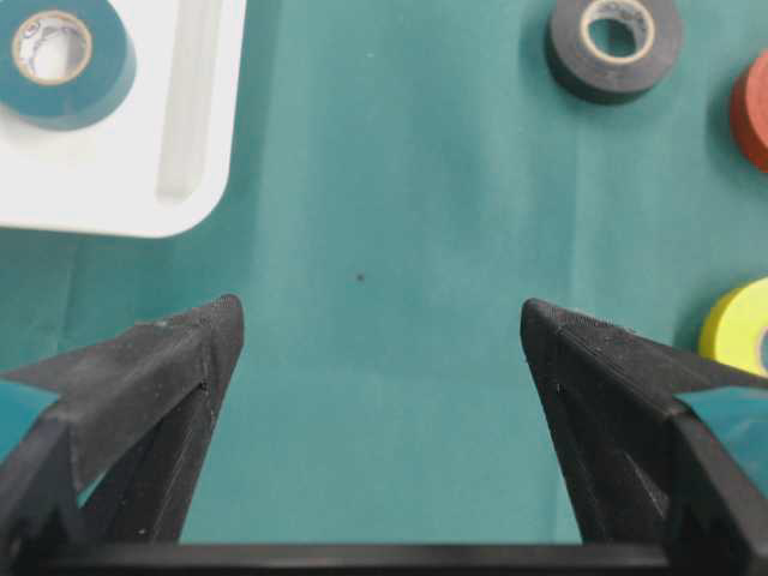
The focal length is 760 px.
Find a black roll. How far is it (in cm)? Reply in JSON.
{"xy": [604, 78], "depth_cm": 37.7}
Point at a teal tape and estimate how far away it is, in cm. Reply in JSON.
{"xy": [73, 105], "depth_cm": 36.2}
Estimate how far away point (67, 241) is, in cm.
37.2
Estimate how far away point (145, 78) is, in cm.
38.4
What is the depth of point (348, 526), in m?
0.359
